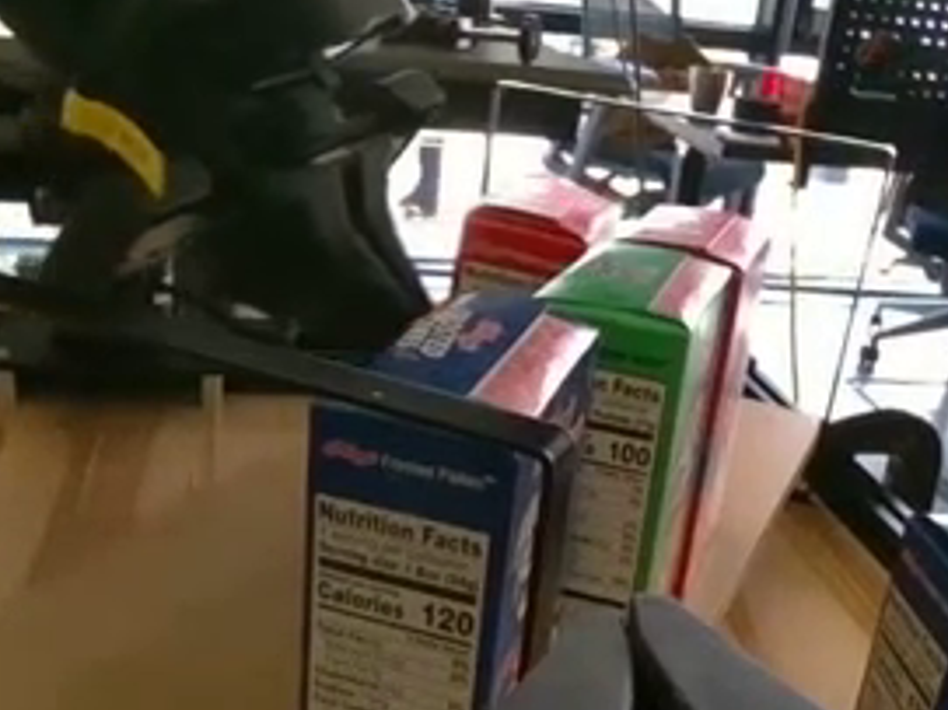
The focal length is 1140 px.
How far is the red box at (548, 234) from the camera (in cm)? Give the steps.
Actual size ≈ 4.7 cm
Endpoints: (464, 239), (611, 232)
Size in pixels = √((611 − 464)² + (239 − 232)²) = 147 px
Distance = focal length × actual size ÷ size in pixels = 1140 × 4.7 ÷ 147 = 36.4 cm
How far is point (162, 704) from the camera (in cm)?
31.6
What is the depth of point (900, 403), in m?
3.279
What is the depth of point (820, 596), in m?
0.501
